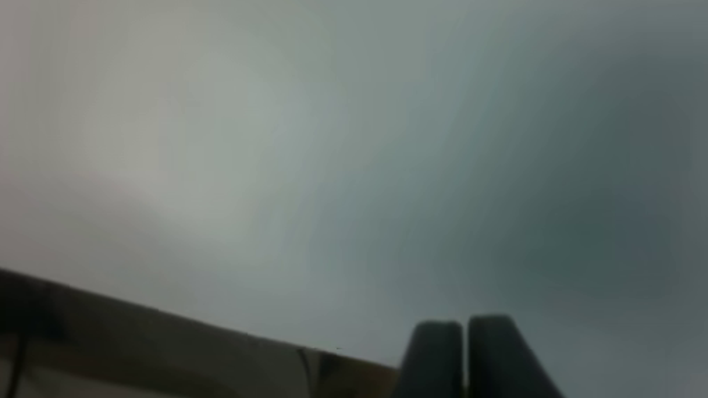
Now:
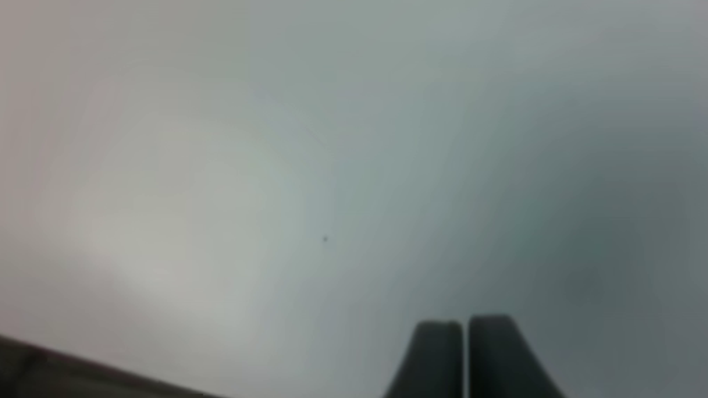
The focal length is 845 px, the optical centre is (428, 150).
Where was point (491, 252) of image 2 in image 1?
[543, 200]
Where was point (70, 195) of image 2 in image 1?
[102, 137]
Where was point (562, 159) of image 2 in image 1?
[621, 102]
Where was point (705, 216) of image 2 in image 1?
out of view
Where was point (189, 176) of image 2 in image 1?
[227, 118]
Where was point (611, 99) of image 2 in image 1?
[676, 38]
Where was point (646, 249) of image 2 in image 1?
[706, 198]
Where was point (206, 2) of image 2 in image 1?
out of view
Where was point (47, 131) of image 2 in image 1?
[76, 69]
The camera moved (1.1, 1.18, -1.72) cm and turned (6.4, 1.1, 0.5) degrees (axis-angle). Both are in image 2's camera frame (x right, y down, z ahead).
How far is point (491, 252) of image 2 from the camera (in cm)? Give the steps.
Match in image 1: (543, 200)
Lens distortion: small
With the camera's turn undone = (543, 200) rotated by (-6.4, -1.1, -0.5) degrees = (529, 295)
Parallax in y = 295 - 252 = 43 px
Pixels from centre = 295 - 150 = 145 px
Depth = (focal length · move down - pixels from centre · move ahead) / parallax = (845 · 1.18 - 145 · (-1.72)) / 43 = (997.1 - (-249.4)) / 43 = 1246.5 / 43 = 29.0 cm
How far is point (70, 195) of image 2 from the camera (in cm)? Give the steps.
Match in image 1: (102, 137)
Lens distortion: small
With the camera's turn undone = (102, 137) rotated by (-6.4, -1.1, -0.5) degrees = (82, 235)
Parallax in y = 235 - 195 = 40 px
Pixels from centre = 235 - 150 = 85 px
Depth = (focal length · move down - pixels from centre · move ahead) / parallax = (845 · 1.18 - 85 · (-1.72)) / 40 = (997.1 - (-146.2)) / 40 = 1143.3 / 40 = 28.6 cm
